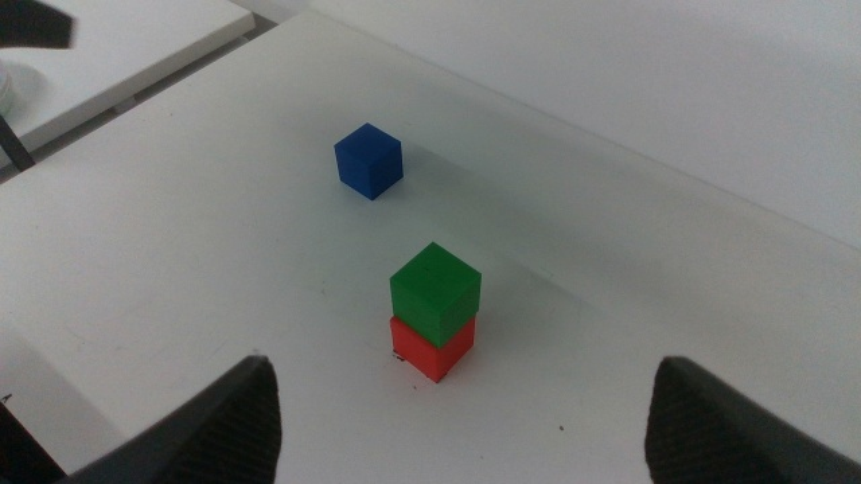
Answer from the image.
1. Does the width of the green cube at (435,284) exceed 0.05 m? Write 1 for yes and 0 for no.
1
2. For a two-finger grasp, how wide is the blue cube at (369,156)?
0.076 m
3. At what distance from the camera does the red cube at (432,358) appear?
0.488 m
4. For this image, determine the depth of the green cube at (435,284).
0.450 m
